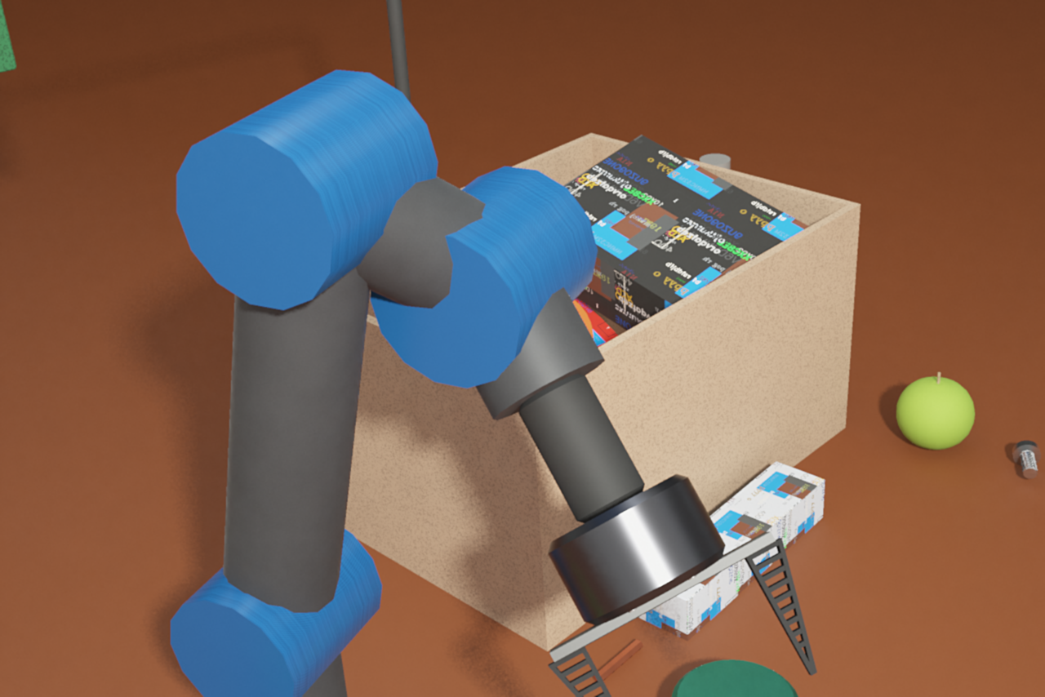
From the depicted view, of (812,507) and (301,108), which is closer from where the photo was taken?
(301,108)

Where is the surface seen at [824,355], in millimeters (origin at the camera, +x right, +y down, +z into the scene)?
(260, 6, 1195)

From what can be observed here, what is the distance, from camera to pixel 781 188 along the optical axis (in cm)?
120.3

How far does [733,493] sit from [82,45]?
6.054 feet

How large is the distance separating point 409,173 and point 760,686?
45.9cm

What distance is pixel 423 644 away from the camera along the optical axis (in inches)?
40.70

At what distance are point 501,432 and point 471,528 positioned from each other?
107mm

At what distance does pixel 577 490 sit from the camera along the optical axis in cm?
70.1

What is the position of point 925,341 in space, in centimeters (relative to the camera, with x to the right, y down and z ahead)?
(40.7, -0.7, 140.0)

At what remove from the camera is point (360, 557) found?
83.0 centimetres

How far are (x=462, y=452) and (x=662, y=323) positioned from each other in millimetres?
172

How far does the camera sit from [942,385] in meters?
1.204

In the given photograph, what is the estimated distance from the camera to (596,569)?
2.224ft

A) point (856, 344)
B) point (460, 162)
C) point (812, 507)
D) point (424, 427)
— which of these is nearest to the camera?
point (424, 427)

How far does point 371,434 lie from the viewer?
3.529 ft

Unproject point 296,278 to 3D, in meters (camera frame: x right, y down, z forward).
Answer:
(-0.103, -0.032, 0.631)

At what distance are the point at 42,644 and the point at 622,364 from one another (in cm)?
49.3

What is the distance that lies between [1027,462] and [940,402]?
0.282 ft

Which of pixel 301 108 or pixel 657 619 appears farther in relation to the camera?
pixel 657 619

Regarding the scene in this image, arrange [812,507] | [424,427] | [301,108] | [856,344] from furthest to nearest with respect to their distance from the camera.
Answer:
1. [856,344]
2. [812,507]
3. [424,427]
4. [301,108]

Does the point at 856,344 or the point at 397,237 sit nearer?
the point at 397,237

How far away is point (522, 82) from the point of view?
2.220 m

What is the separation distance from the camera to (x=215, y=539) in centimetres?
116.5
